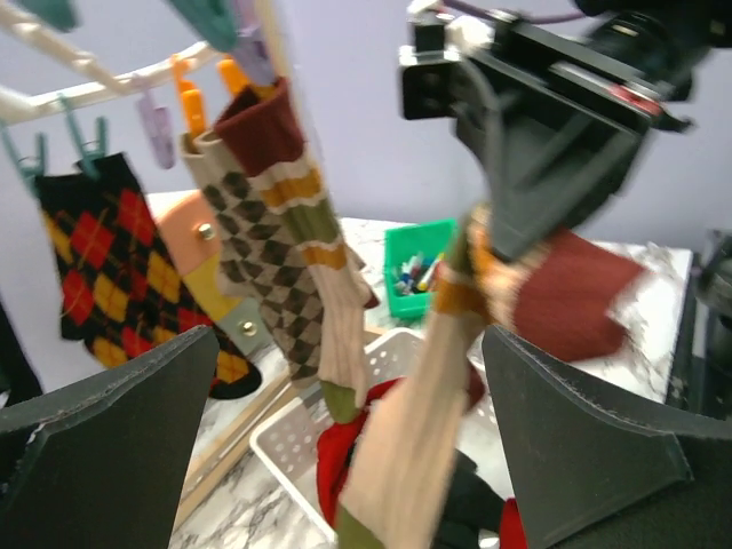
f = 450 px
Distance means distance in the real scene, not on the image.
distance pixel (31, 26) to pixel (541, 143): 29.0 cm.
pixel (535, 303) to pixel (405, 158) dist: 80.1 cm.
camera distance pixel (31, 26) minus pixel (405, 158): -67.4 cm.
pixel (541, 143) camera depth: 21.4 cm.
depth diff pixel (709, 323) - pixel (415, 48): 24.8 cm.
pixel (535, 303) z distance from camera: 17.2 cm.
